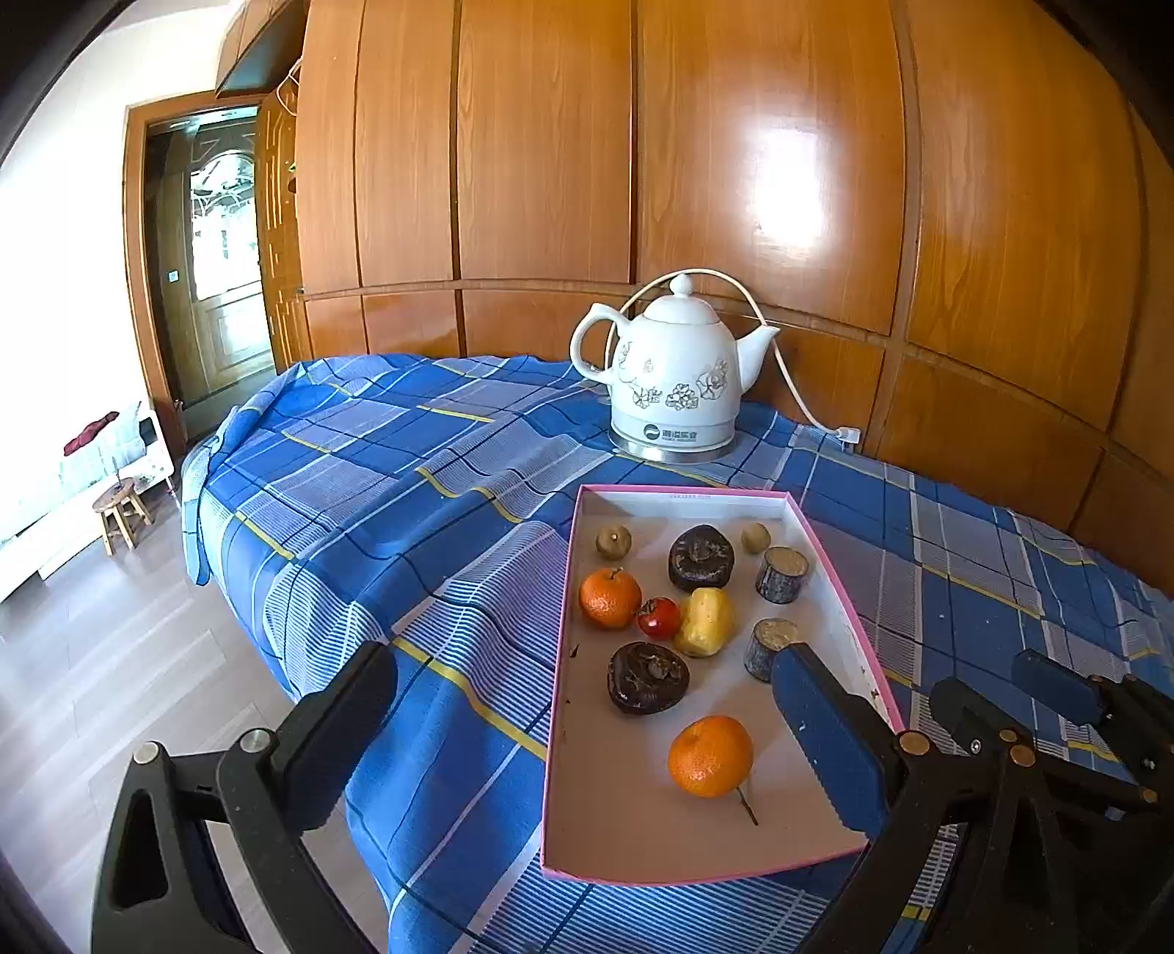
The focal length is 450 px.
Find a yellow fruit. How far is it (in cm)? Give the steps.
Pixel: (706, 624)
Endpoints: (699, 658), (713, 588)
Span in the image = sqrt((713 - 699)^2 + (658 - 588)^2) = 71 px
True span: about 4.3 cm
Distance from the camera = focal length * true span / span in the image = 450 * 4.3 / 71 = 27.3 cm
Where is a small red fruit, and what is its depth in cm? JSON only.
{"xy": [659, 617], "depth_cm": 26.6}
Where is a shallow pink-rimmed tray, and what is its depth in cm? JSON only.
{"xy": [615, 813], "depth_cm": 18.2}
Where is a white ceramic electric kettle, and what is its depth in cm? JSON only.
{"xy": [675, 374], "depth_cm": 43.3}
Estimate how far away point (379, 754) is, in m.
0.21
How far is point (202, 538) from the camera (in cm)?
46.0
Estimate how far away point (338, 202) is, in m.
0.83
